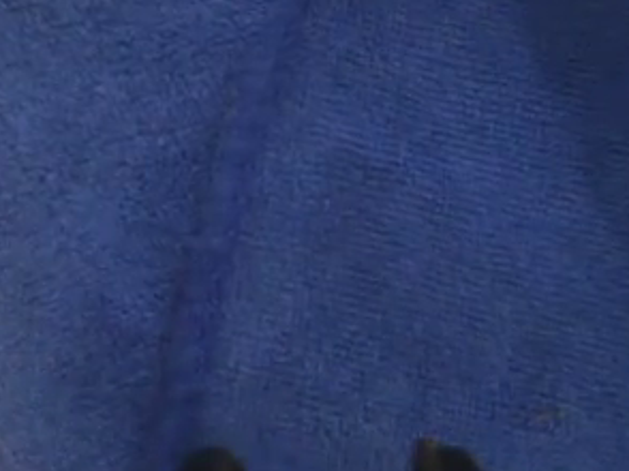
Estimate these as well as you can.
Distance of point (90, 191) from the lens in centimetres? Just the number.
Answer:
14.2
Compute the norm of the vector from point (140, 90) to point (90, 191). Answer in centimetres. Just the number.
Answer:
1.5
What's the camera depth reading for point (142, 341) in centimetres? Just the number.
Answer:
14.4
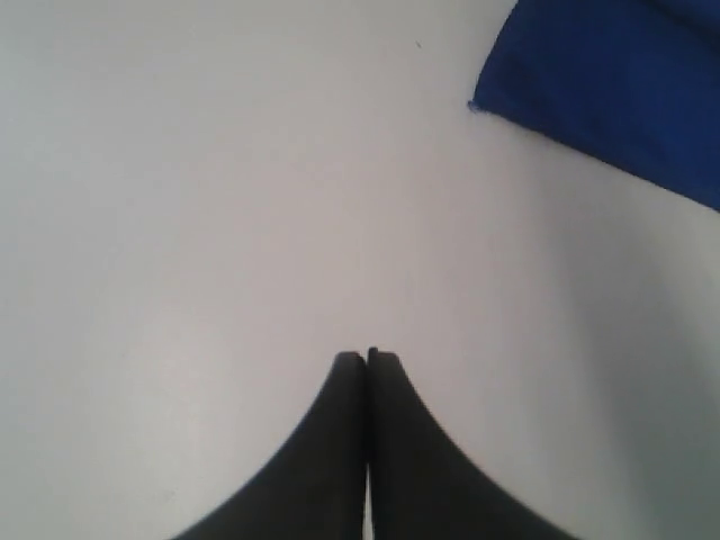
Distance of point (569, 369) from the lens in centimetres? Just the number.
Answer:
31.8
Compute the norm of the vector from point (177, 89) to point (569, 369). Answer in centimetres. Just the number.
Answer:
31.3
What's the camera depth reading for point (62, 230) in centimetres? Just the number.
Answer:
35.7
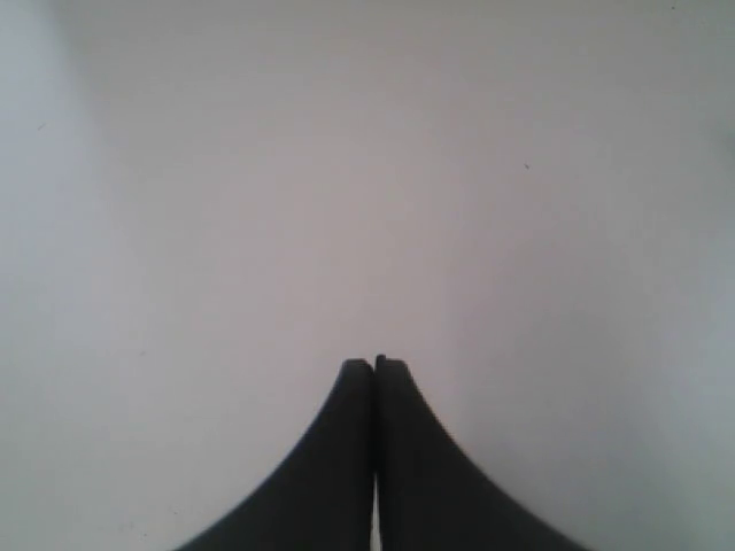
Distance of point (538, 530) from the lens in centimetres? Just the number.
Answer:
6.2
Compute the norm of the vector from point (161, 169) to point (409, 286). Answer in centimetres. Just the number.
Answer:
19.6
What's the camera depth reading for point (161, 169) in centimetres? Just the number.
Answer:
38.8
